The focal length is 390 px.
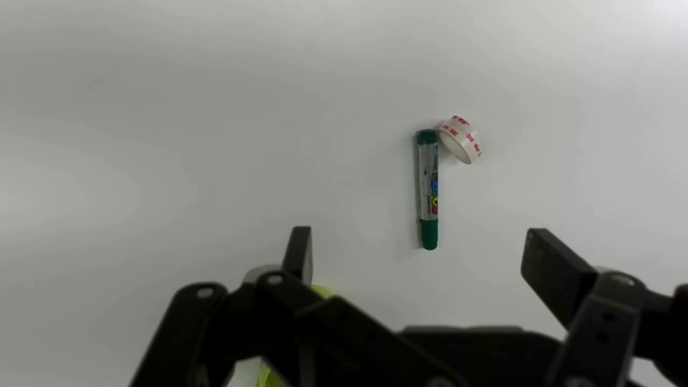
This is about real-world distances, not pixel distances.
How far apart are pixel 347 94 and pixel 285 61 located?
2.40 inches

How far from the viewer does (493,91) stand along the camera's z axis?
1.251 ft

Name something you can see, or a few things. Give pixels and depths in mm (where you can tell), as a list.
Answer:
- marker [428, 179]: 371 mm
- mug [270, 378]

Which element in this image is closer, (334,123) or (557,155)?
(334,123)

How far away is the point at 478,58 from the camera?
1.215 feet

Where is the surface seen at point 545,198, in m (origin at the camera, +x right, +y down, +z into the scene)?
(0.214, 0.003, 0.423)

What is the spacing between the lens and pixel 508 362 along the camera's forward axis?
86mm

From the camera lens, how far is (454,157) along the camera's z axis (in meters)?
0.39

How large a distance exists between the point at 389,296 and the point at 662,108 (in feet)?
1.17

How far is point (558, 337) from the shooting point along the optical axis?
47.0 cm

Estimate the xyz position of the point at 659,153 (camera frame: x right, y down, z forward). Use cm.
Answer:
(34.8, -4.6, 43.8)

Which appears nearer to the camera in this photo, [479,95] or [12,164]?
[12,164]

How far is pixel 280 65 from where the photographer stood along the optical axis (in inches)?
13.26

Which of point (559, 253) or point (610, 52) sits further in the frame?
point (610, 52)

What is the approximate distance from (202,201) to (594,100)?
40.1cm

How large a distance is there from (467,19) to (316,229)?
239mm

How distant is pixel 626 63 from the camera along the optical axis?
40.1 cm

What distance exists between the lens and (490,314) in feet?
1.46
